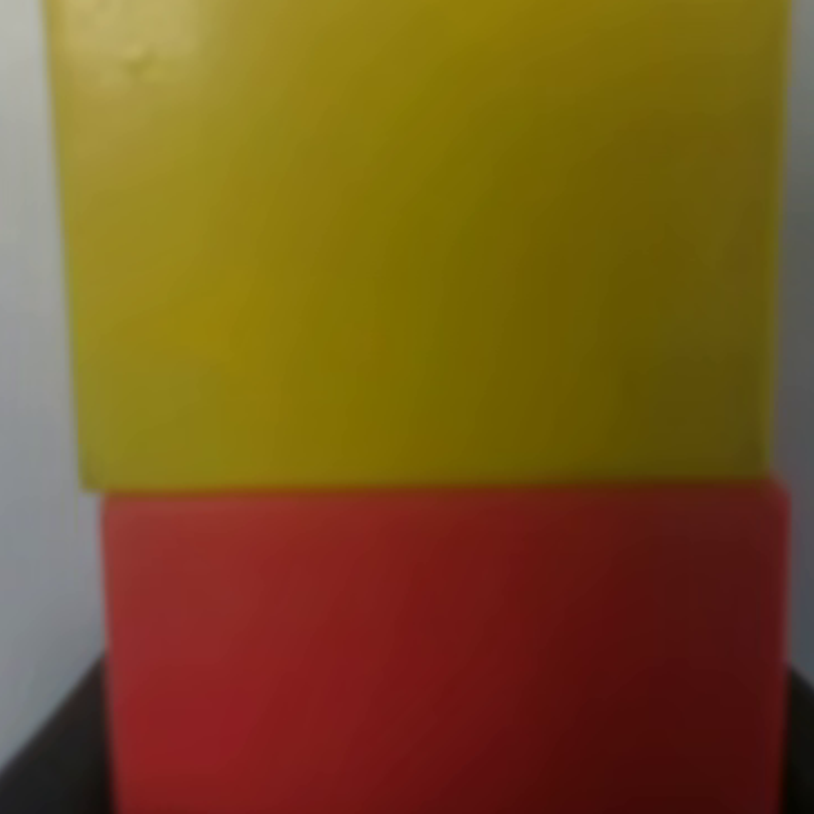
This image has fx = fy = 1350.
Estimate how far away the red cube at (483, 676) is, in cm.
8.6
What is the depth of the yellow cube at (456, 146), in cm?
8.1
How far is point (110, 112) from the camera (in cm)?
8.1
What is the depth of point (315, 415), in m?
0.084
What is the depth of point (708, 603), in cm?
8.6
